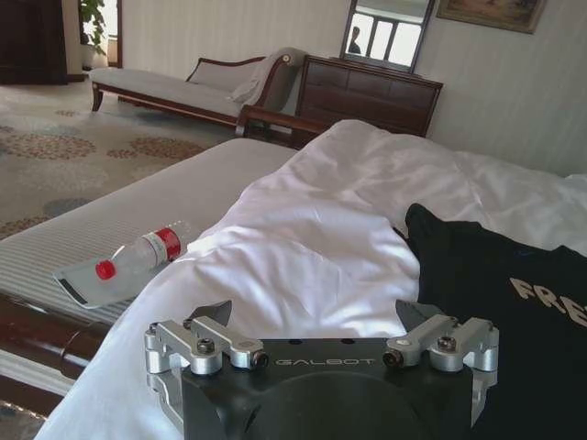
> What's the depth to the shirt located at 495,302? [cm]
47.4 cm
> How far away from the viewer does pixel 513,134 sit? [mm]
3327 mm
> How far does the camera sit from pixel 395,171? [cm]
103.8 cm
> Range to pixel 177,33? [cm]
367.9 cm
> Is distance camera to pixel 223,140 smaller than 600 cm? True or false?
True
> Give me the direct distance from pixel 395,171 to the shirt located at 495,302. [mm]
620 mm
